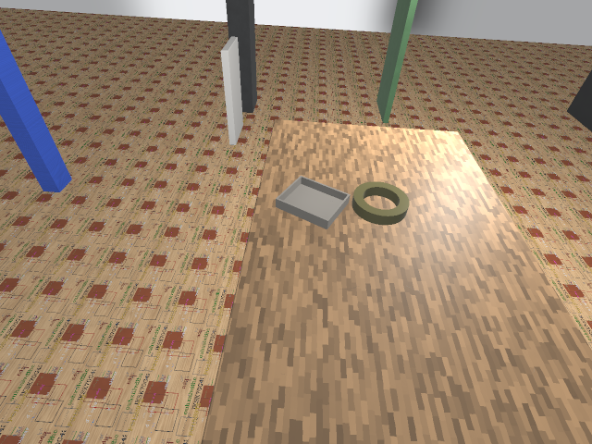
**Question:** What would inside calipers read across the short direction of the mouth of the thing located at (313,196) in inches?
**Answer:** Approx. 3.7 in

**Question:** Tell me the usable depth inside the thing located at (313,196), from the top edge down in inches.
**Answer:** Approx. 0.7 in

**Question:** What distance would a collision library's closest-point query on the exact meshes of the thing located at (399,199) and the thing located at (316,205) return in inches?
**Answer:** Approx. 0.3 in

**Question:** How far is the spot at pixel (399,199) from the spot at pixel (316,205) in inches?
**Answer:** Approx. 6.8 in

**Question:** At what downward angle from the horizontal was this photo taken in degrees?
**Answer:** Approx. 42°

